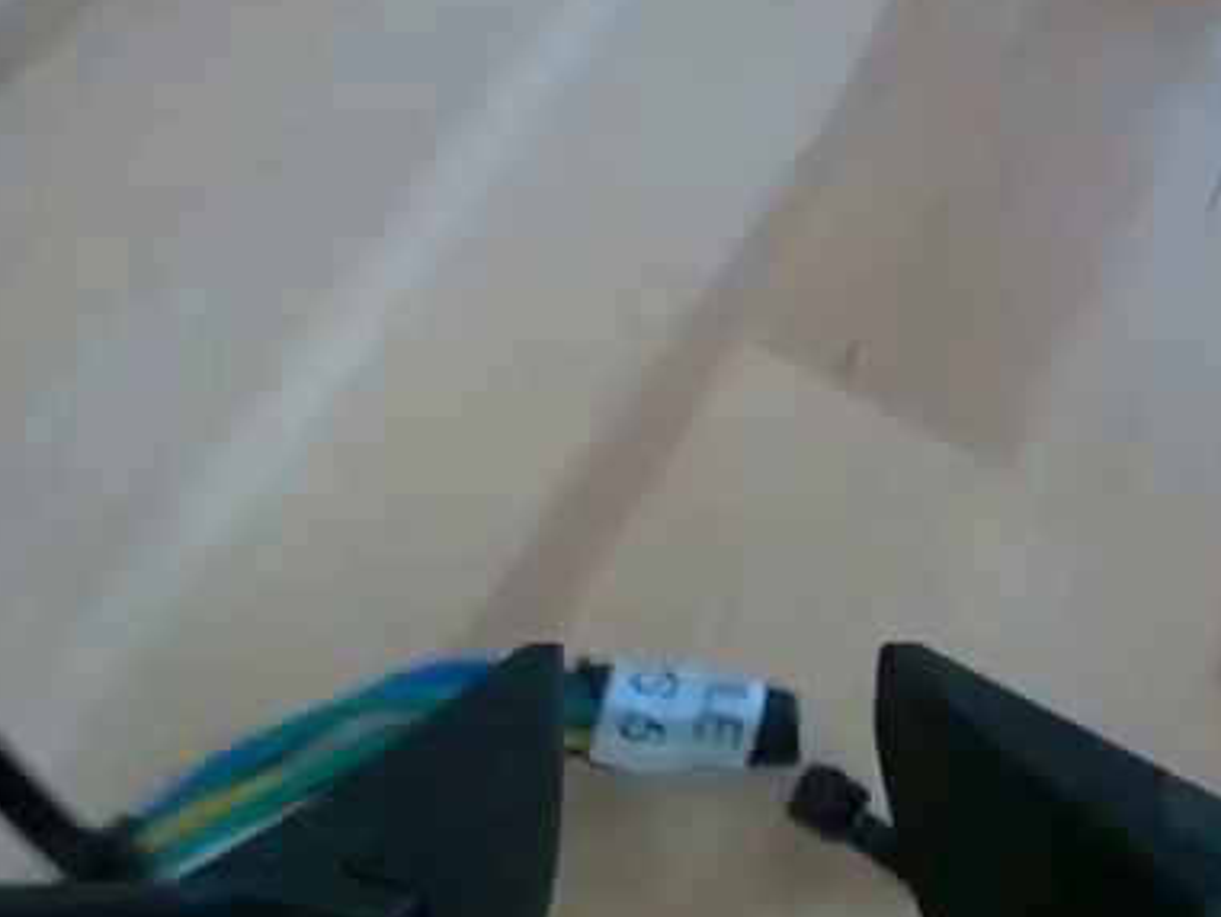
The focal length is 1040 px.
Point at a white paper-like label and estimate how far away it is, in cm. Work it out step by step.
Location: (677, 719)
Opposite edges: (605, 709), (757, 734)
Size in pixels = √((757 − 605)² + (734 − 709)²) = 154 px
True size ≈ 1.8 cm
Distance = focal length × true size / size in pixels = 1040 × 1.8 / 154 = 12.2 cm
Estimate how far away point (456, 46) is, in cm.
16.4
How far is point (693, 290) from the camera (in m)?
0.151
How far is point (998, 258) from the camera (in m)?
0.156
